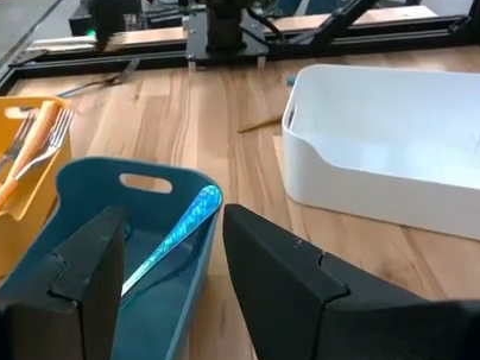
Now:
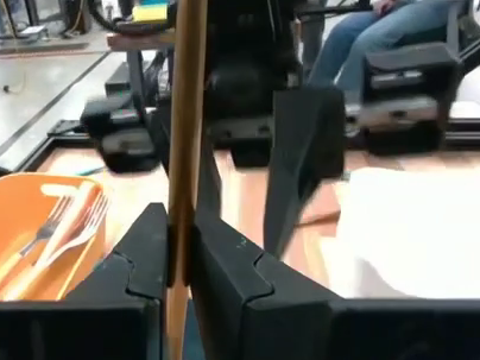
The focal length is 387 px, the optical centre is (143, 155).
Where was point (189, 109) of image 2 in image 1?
moved
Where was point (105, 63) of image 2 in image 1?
[67, 0]
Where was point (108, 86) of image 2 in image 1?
[72, 21]
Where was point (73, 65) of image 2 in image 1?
[34, 5]
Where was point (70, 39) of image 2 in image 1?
out of view
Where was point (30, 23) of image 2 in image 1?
out of view
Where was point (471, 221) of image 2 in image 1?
[406, 106]
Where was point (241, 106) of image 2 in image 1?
moved
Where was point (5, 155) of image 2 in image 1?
out of view
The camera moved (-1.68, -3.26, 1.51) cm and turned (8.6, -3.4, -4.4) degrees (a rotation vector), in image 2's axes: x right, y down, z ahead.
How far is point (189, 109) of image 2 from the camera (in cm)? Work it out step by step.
Same point in image 1: it moved, so can't triangulate
Depth by eye: about 8.6 cm
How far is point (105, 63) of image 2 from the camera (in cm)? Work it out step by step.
Same point in image 1: (67, 0)
Lens distortion: small
With the camera's turn undone = (67, 0) rotated by (-8.6, 3.4, 4.4) degrees = (103, 61)
Shift in x = 103 - 105 = -2 px, too small to triangulate
Depth by eye: about 440.3 cm
